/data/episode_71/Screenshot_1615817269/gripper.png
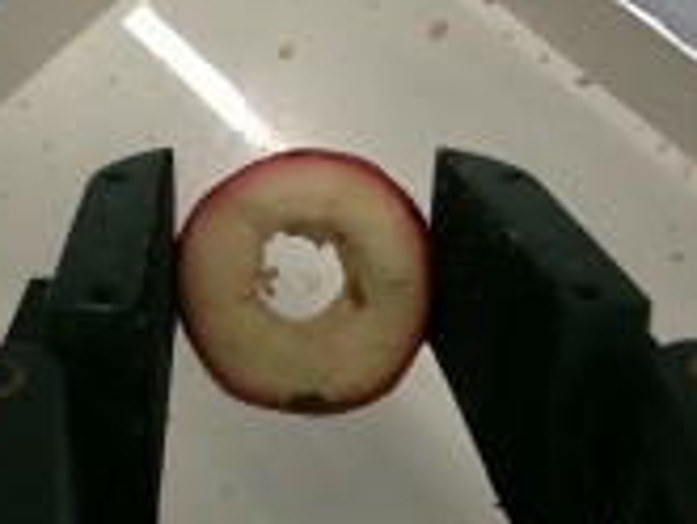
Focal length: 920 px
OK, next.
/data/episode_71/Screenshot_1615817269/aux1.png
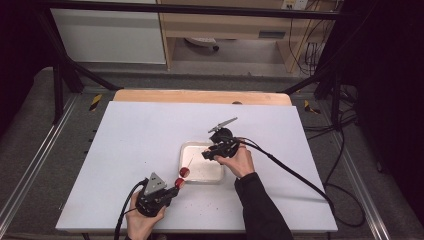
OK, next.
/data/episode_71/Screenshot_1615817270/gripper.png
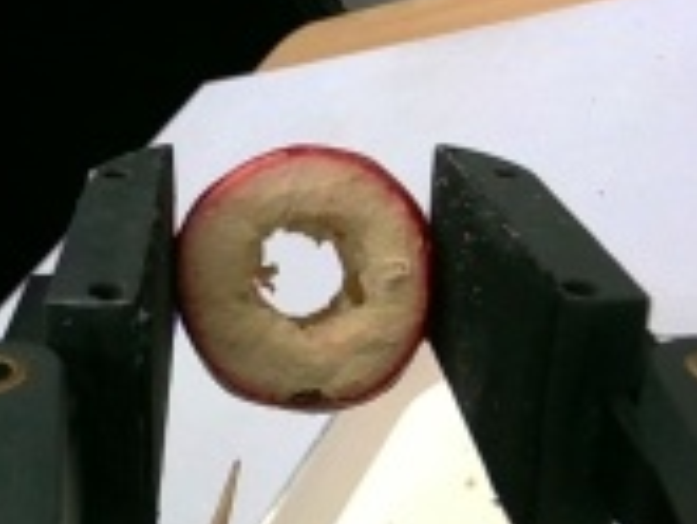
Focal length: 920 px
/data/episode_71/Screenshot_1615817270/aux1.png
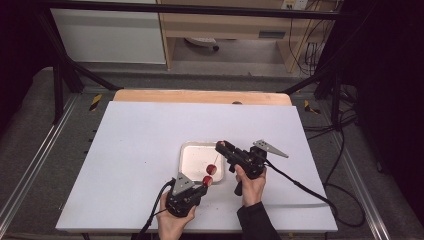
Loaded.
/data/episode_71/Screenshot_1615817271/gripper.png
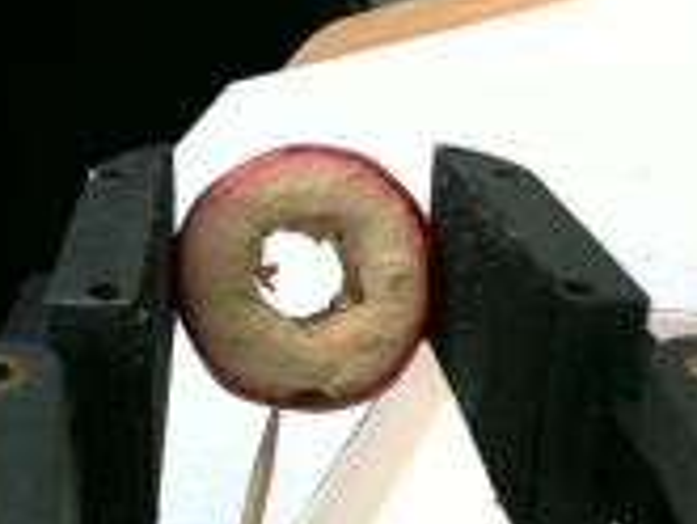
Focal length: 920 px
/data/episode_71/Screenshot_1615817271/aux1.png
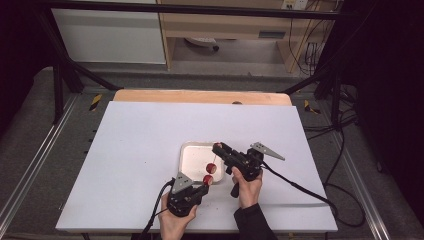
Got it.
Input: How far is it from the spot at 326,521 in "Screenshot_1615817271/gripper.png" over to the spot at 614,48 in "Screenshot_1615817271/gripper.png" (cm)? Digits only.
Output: 23.5
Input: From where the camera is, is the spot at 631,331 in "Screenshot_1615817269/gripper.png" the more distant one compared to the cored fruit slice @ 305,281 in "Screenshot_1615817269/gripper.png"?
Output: No
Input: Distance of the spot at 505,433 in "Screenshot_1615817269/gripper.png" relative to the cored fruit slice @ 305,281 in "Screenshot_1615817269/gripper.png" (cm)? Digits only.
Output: 9.2
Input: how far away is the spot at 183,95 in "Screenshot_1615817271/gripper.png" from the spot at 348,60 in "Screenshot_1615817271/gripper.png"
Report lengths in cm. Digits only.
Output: 87.6
